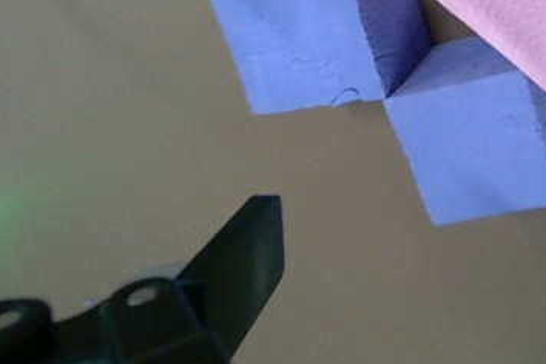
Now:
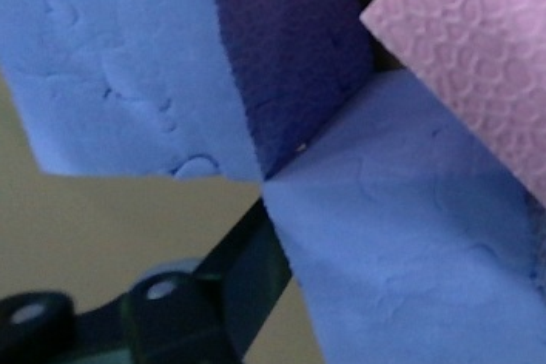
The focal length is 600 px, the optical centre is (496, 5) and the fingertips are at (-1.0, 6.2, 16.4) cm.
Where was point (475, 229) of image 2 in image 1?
[503, 108]
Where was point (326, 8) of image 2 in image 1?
[402, 7]
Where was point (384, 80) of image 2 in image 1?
[438, 49]
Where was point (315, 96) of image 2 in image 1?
[403, 56]
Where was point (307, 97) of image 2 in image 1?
[399, 57]
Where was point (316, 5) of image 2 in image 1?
[398, 5]
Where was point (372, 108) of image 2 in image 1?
[436, 61]
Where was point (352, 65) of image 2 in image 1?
[419, 40]
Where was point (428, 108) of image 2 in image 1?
[468, 56]
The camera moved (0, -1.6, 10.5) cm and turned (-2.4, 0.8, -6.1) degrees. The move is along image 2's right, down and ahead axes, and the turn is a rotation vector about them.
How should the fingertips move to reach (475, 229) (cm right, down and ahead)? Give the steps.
Same point in image 1: (503, 108)
Lens distortion: small
Corrected for the turn = (503, 108) rotated by (2.4, -0.8, 6.1) degrees = (485, 82)
Shift in y = 82 - 229 = -147 px
Pixels from centre = 82 - 5 = 77 px
Depth = (focal length · move down - pixels from centre · move ahead) / shift = (600 · (-1.6) - 77 · 10.5) / (-147) = (-960 - 808.5) / (-147) = -1768.5 / (-147) = 12.0 cm
Right of the camera = (x - centre x) · depth / focal length = (475 - 496) · 12.0 / 600 = -0.4 cm
Down from the camera = (y - centre y) · depth / focal length = (229 - 5) · 12.0 / 600 = 4.5 cm
From the fingertips = (right, down, depth) - fingertips = (-0.4, 4.5, 12.0) - (-1.0, 6.2, 16.4) = (0.6, -1.7, -4.4) cm
Is that point where the fingertips would close? no
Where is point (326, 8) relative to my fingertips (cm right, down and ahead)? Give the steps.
Same point in image 1: (402, 7)
Lens distortion: small
Corrected for the turn = (402, 7) rotated by (2.4, -0.8, 6.1) degrees = (395, -29)
Shift in x = 395 - 326 = 69 px
Pixels from centre = 395 - 496 = -101 px
Depth = (focal length · move right - pixels from centre · move ahead) / shift = (600 · 0 - (-101) · 10.5) / 69 = (0 - (-1060.5)) / 69 = 1060.5 / 69 = 15.4 cm
Right of the camera = (x - centre x) · depth / focal length = (326 - 496) · 15.4 / 600 = -4.4 cm
Down from the camera = (y - centre y) · depth / focal length = (8 - 5) · 15.4 / 600 = 0.1 cm
From the fingertips = (right, down, depth) - fingertips = (-4.4, 0.1, 15.4) - (-1.0, 6.2, 16.4) = (-3.4, -6.1, -1.0) cm
Is that point where the fingertips would close? no
